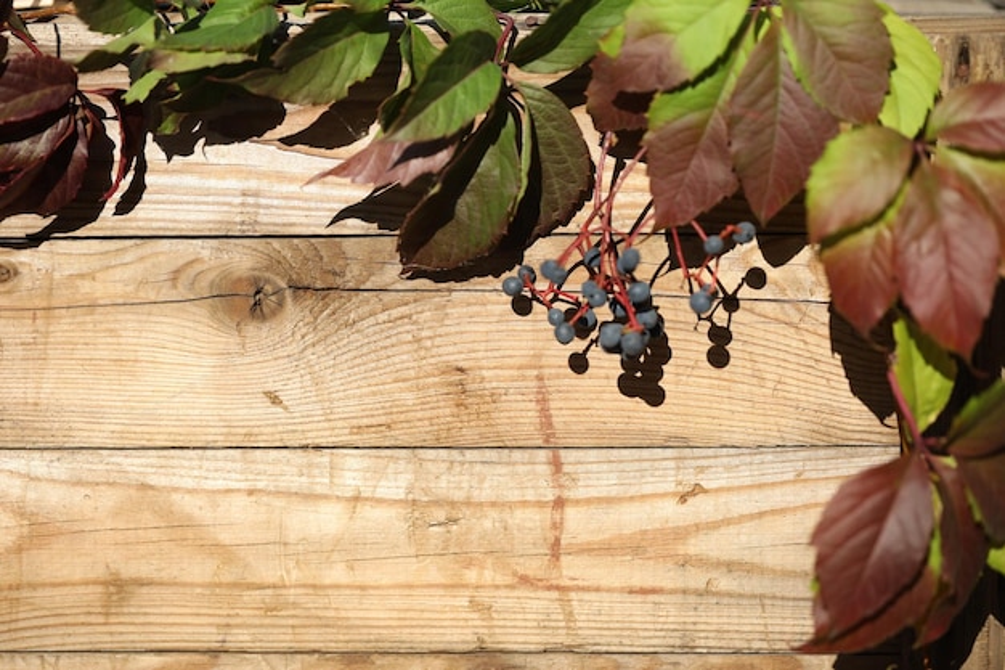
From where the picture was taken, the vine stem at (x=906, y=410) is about 613 millimeters away.
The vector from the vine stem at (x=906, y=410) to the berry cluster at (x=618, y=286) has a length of 132 millimeters.
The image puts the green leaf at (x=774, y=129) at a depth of 607 millimeters.
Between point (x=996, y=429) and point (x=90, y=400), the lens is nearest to point (x=996, y=429).
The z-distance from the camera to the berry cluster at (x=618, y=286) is 645 millimeters.
